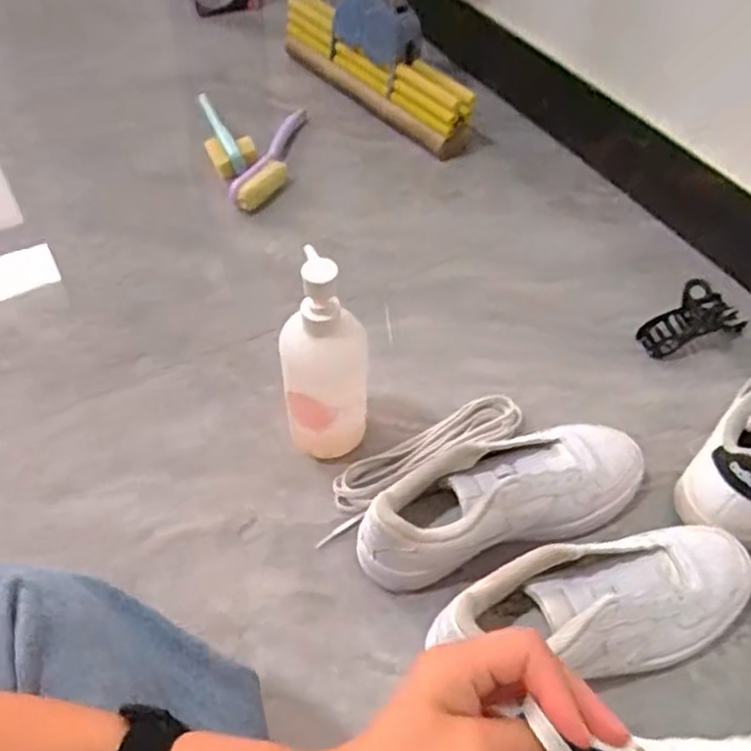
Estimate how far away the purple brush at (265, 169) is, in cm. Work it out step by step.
Edge pixels: (306, 115), (232, 203)
Physical size parallel to the image plane ~ 15.7 cm
Size in the image = sqrt((306 - 232)**2 + (203 - 115)**2) = 115 px
Focal length ~ 720 px
Depth = focal length * physical size / size in the image = 720 * 15.7 / 115 = 98.3 cm
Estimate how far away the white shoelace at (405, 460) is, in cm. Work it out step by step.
Edge pixels: (319, 540), (523, 422)
Physical size parallel to the image plane ~ 21.8 cm
Size in the image = sqrt((523 - 319)**2 + (540 - 422)**2) = 236 px
Depth = focal length * physical size / size in the image = 720 * 21.8 / 236 = 66.5 cm
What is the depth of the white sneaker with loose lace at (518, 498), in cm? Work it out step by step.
Edge pixels: (356, 547), (641, 449)
Physical size parallel to the image plane ~ 24.9 cm
Size in the image = sqrt((641 - 356)**2 + (547 - 449)**2) = 301 px
Depth = focal length * physical size / size in the image = 720 * 24.9 / 301 = 59.6 cm
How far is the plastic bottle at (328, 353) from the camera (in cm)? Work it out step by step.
Edge pixels: (311, 245), (311, 456)
Physical size parallel to the image plane ~ 18.0 cm
Size in the image = 456 - 245 = 211 px
Depth = focal length * physical size / size in the image = 720 * 18.0 / 211 = 61.4 cm
